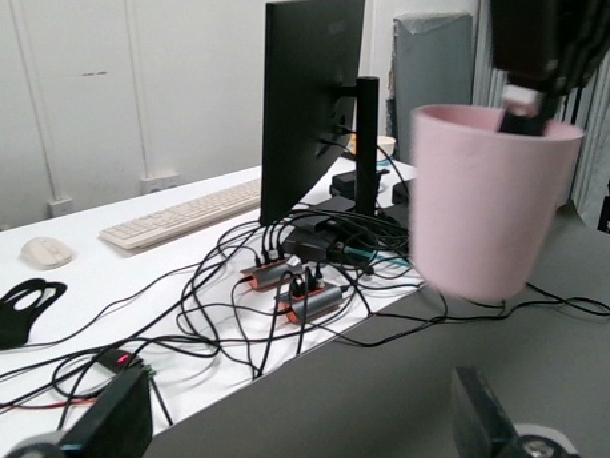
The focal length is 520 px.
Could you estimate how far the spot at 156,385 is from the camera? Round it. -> 70 centimeters
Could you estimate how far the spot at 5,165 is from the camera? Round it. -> 205 centimeters
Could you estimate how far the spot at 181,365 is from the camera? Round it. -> 73 centimeters
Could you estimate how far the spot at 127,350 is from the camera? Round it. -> 76 centimeters
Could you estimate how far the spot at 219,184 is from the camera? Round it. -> 135 centimeters
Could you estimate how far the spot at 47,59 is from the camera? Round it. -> 200 centimeters
